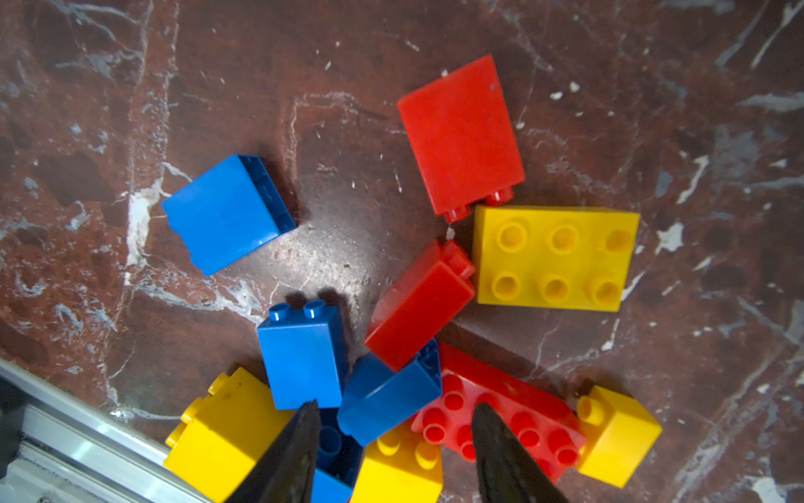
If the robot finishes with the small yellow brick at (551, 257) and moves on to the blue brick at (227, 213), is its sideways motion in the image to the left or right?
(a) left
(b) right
a
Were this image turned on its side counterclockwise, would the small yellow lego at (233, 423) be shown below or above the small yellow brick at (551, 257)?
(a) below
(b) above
a
